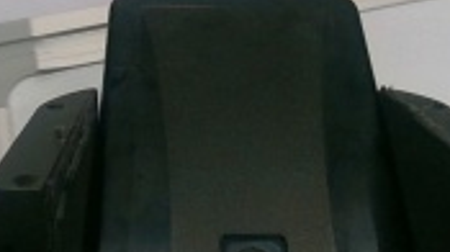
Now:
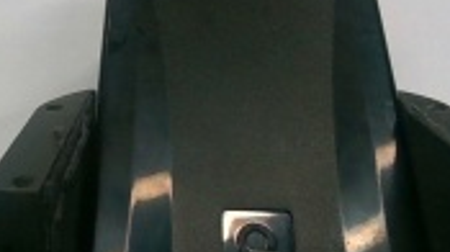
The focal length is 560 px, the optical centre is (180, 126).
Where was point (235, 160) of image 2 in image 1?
moved
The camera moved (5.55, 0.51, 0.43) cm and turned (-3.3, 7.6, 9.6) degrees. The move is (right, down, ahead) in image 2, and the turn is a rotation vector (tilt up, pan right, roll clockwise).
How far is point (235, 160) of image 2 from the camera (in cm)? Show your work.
Same point in image 1: it moved, so can't triangulate
Depth ≈ 8.4 cm
